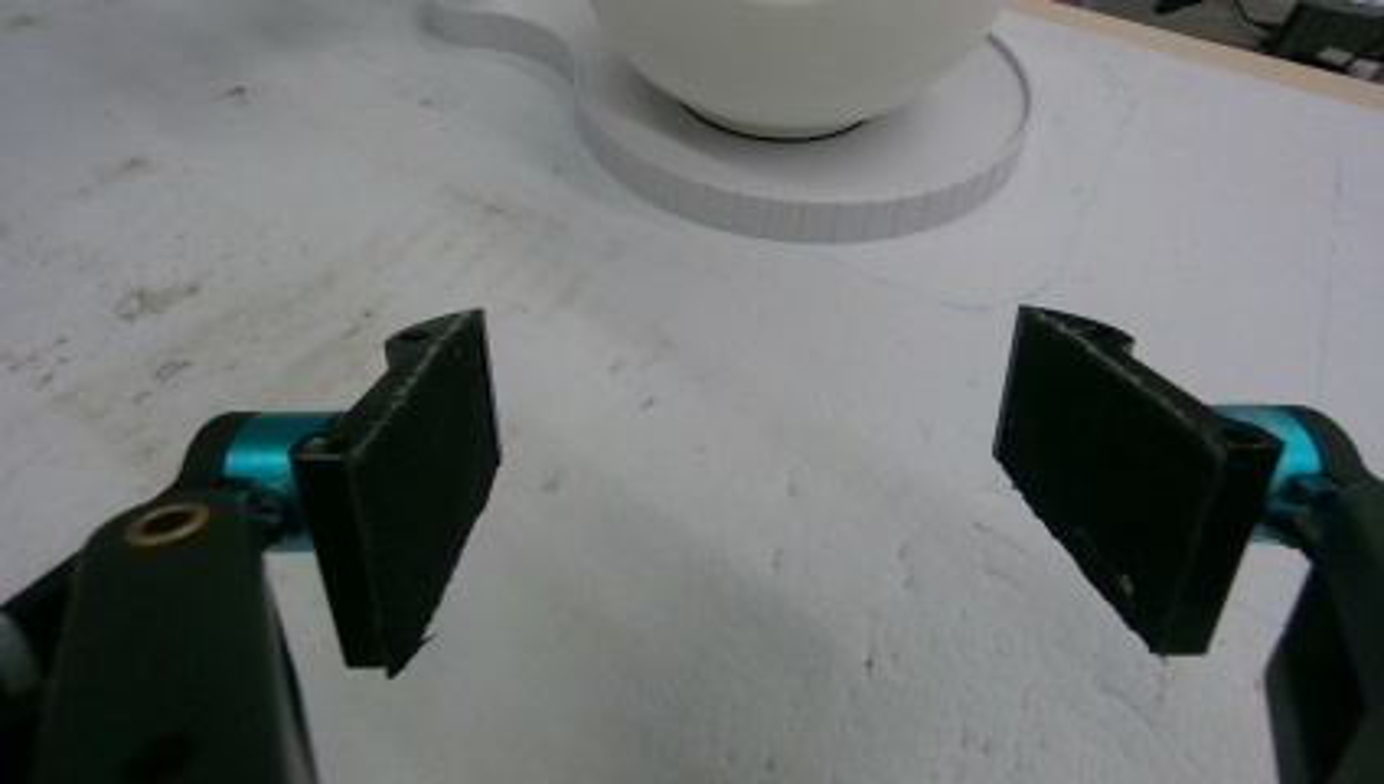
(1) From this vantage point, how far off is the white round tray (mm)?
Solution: 226
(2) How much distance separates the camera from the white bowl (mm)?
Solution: 190
